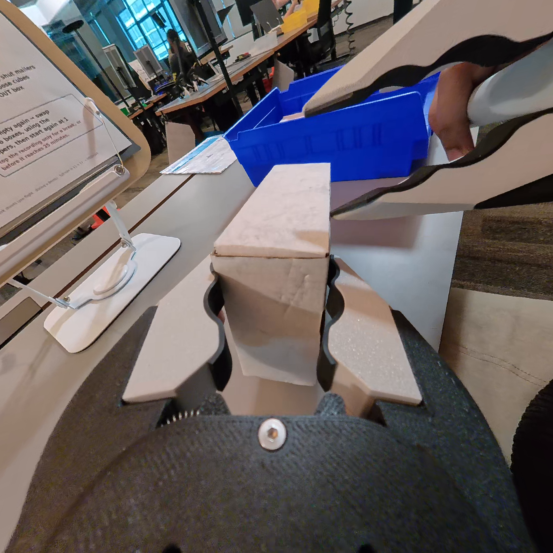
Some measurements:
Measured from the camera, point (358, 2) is 458.9 centimeters away.
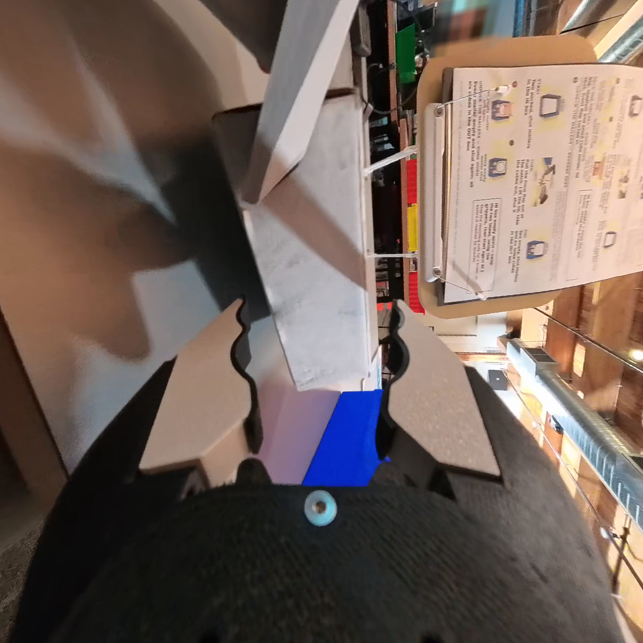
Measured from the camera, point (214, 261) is 16.4 centimeters away.
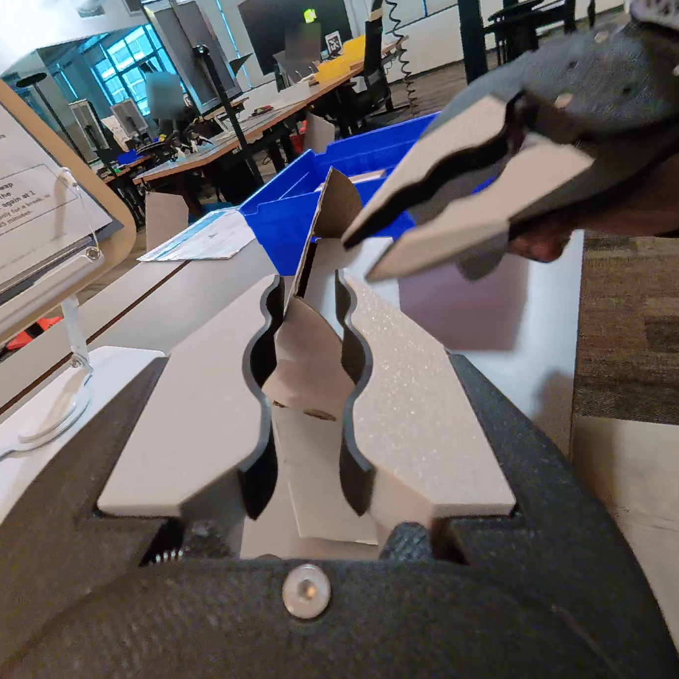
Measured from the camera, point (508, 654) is 4.8 centimeters away.
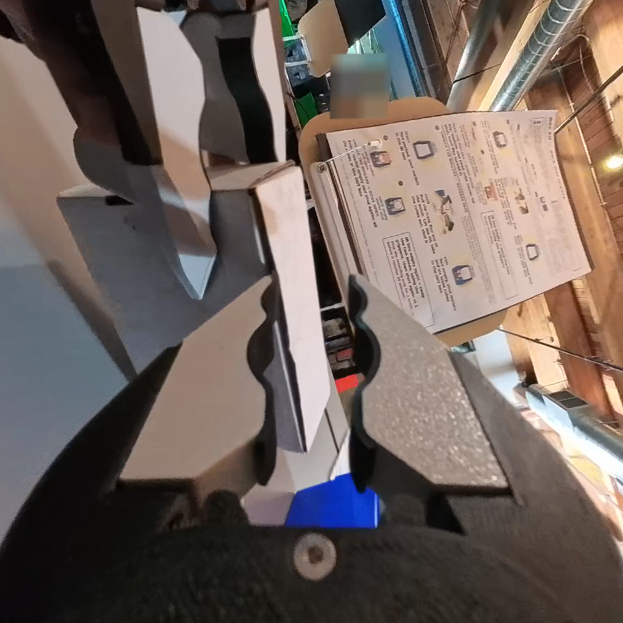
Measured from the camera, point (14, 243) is 18.4 centimeters away.
